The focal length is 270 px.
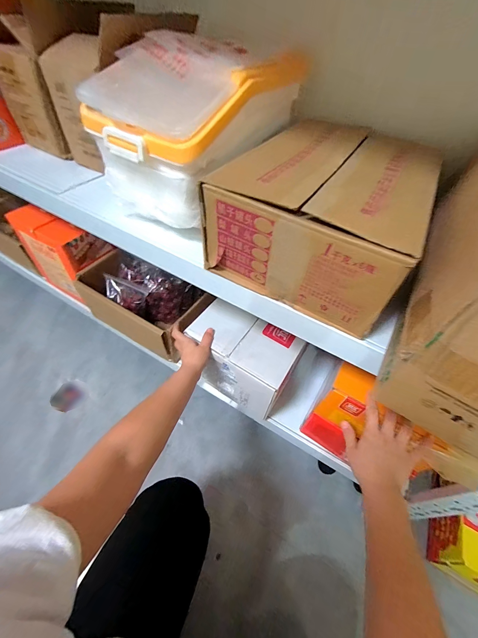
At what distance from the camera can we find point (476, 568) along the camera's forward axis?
2.159 feet

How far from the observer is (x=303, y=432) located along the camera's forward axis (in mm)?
704

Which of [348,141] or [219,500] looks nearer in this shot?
[348,141]

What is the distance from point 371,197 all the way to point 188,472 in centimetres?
90.3

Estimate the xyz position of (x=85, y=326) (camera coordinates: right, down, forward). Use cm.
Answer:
(-70.1, 3.2, 124.2)

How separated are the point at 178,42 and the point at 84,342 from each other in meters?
1.109

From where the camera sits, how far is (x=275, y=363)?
60.6cm

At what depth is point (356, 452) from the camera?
17.62 inches

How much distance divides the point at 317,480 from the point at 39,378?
3.585 feet

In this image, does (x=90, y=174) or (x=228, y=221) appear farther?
(x=90, y=174)

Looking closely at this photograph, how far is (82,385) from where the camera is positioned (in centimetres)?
100.2

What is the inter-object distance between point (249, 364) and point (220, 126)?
435 mm

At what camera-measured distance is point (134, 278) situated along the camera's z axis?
0.843m

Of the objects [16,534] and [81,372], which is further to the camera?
[81,372]

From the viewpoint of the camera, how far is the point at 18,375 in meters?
1.053

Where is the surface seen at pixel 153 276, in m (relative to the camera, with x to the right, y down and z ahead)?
(-0.258, -0.127, 0.818)

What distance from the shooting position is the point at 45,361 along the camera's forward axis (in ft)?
3.642

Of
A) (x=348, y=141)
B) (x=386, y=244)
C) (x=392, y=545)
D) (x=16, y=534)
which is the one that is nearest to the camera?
(x=16, y=534)

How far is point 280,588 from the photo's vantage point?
72.0 centimetres

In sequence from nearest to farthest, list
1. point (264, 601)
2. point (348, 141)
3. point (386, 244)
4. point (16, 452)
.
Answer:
point (386, 244) → point (348, 141) → point (264, 601) → point (16, 452)

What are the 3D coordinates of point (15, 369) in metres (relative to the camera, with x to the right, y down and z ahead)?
(-0.879, 0.197, 1.063)

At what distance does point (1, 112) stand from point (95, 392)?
0.829m

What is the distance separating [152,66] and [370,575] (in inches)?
27.83
